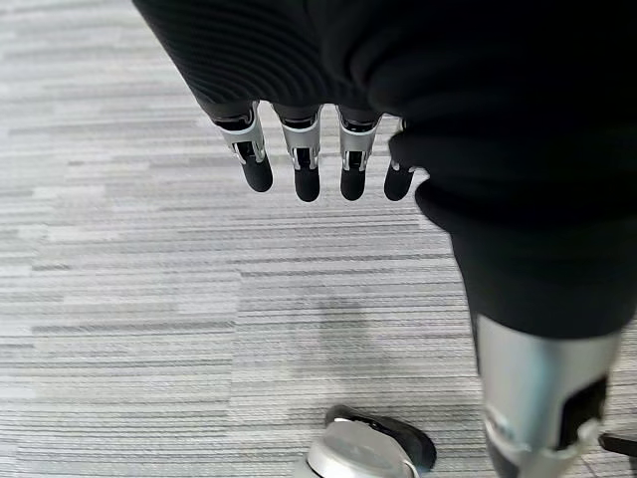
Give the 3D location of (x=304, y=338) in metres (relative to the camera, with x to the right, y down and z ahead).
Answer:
(-0.038, 0.145, 0.556)

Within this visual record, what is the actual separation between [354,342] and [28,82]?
1.097 metres

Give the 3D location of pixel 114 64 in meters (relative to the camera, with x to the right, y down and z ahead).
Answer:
(-0.564, -0.517, 0.837)

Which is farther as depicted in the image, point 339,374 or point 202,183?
point 202,183

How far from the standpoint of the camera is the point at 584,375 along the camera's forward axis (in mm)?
70

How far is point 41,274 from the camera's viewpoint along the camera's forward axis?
629 millimetres

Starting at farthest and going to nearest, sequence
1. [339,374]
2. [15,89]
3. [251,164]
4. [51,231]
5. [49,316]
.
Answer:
[15,89]
[51,231]
[49,316]
[339,374]
[251,164]

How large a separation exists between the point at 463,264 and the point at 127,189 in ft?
2.589

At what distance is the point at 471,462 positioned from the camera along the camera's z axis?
0.477 m

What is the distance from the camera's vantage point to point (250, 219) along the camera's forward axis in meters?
0.647

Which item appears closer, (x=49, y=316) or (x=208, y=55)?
(x=208, y=55)

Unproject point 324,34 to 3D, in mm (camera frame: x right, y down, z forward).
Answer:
(0, -44, 61)

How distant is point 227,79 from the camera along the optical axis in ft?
0.278

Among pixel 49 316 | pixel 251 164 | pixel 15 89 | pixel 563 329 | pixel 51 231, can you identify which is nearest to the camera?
pixel 563 329

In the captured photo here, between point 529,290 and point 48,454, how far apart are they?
29.32 inches

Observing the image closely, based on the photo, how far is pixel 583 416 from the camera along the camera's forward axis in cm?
7.5

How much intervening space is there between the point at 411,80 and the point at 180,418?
61.2 centimetres

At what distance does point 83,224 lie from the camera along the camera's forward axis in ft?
2.181

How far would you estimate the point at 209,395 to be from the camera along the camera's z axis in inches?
20.93

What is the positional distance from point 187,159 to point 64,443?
0.579 metres

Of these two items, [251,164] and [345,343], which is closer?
[251,164]

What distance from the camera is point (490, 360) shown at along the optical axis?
0.263ft

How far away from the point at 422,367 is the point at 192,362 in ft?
1.308
